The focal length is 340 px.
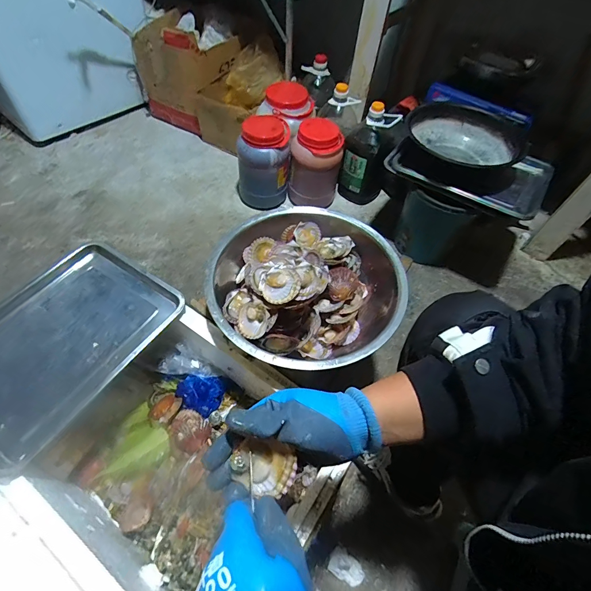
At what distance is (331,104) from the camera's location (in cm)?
119.0

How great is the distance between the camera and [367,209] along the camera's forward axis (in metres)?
1.299

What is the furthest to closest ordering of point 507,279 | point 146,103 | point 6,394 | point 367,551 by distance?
1. point 146,103
2. point 507,279
3. point 367,551
4. point 6,394

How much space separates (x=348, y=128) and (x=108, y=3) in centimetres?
99.2

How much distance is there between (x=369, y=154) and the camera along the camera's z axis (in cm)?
115.2

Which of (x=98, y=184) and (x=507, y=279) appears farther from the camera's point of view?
(x=98, y=184)

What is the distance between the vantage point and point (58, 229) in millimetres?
1148

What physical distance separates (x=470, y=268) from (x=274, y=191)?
0.740m

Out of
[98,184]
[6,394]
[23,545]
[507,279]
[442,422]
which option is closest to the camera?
[442,422]

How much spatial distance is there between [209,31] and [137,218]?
2.936 ft

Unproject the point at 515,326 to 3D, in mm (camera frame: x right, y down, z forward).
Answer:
(220, 31, 341)

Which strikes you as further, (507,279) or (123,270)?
(507,279)

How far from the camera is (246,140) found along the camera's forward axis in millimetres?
1090

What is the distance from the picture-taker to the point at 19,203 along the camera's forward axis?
3.987ft

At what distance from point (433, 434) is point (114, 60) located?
1.754 metres

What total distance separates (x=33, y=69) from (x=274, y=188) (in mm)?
985

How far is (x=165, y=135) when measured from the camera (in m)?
1.562

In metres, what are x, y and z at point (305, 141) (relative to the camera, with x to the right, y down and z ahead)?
(0.032, -0.492, 1.087)

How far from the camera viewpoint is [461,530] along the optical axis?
713 mm

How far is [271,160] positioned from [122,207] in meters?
0.562

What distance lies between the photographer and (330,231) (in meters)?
0.794

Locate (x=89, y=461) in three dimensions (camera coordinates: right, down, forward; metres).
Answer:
(-0.422, 0.340, 0.700)

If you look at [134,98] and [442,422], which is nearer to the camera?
[442,422]
